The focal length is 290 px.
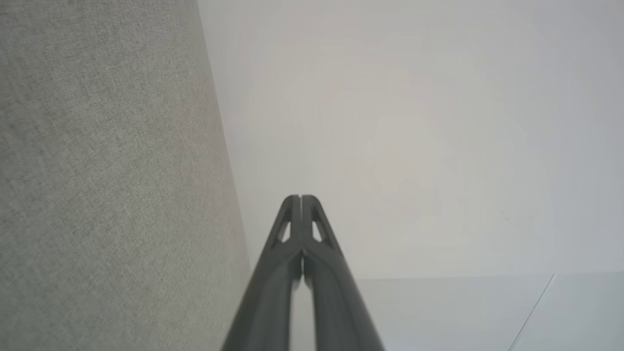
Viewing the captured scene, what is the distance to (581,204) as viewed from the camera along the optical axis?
60.9 cm

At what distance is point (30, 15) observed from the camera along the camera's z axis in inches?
5.03

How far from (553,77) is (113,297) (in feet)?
2.21

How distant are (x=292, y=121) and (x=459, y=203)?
0.39m

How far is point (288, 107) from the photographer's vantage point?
560mm

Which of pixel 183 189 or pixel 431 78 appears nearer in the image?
pixel 183 189

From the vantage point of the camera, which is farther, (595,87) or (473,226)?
(473,226)

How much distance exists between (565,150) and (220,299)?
0.66 meters

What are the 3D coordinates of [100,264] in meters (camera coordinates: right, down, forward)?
(-0.132, 0.056, 0.179)

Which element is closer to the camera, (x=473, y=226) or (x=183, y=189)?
(x=183, y=189)

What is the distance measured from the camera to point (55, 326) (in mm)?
150

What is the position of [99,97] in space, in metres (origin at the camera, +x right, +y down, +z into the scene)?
(-0.134, -0.049, 0.175)

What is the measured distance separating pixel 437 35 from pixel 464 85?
0.10m

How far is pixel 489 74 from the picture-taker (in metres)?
0.48

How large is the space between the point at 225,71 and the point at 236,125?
11.0cm

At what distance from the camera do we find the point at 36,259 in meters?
0.14

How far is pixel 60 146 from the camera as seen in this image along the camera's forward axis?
0.489ft

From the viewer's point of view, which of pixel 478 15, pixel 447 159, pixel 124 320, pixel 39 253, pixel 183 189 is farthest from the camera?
pixel 447 159

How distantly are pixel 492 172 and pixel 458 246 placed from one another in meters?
0.20

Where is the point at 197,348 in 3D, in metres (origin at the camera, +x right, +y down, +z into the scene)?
(-0.118, 0.178, 0.304)

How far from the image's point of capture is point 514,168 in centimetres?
57.3

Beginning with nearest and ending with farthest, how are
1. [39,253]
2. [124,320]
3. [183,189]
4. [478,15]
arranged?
1. [39,253]
2. [124,320]
3. [183,189]
4. [478,15]

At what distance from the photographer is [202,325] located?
31.3 centimetres
